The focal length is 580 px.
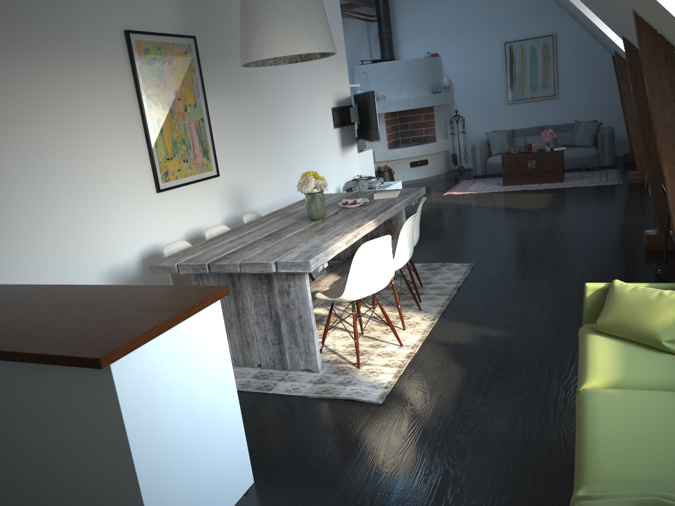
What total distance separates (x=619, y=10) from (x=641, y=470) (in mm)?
2943

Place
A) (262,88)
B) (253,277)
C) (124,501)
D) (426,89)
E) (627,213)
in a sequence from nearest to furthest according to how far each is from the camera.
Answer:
(124,501) < (253,277) < (262,88) < (627,213) < (426,89)

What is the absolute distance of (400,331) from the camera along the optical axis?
4.12 metres

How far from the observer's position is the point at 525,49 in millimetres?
11232

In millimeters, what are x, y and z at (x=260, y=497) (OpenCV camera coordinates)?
(-331, 1053, 2521)

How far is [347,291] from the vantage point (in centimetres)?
351

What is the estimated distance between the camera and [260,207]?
5.82 meters

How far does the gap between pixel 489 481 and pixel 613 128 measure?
978 cm

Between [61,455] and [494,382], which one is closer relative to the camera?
[61,455]

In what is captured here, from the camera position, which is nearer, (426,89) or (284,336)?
(284,336)

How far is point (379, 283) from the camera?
3615 millimetres

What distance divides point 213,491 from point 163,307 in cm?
78

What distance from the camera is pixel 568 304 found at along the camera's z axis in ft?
13.8

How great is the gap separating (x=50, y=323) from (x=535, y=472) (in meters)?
2.05

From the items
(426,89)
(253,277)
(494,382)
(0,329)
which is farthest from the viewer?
(426,89)

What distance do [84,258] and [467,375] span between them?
2545mm

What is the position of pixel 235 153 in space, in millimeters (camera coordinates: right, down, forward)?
(-949, -930, 5445)

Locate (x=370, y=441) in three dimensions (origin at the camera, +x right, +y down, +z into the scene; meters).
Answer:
(0.16, 0.91, 2.83)

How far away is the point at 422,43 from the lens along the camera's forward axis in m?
12.0

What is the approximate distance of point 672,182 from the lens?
10.3ft

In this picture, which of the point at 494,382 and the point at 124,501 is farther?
the point at 494,382

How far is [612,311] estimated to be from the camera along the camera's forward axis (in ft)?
8.47

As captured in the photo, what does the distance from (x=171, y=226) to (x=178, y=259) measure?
40.9 inches
